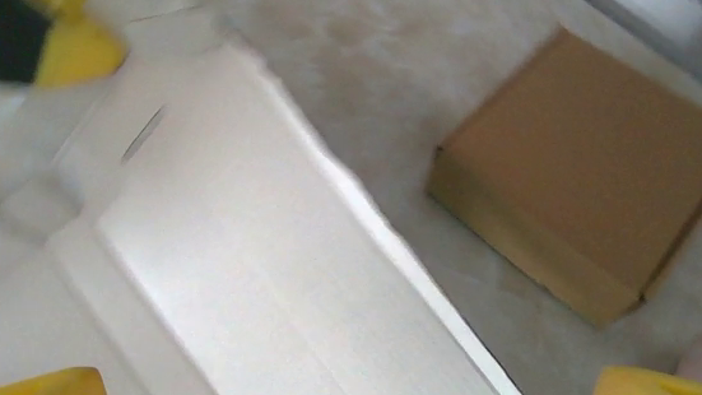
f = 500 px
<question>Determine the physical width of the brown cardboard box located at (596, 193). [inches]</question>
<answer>5.8 inches</answer>
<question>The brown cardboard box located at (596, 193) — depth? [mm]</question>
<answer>309 millimeters</answer>
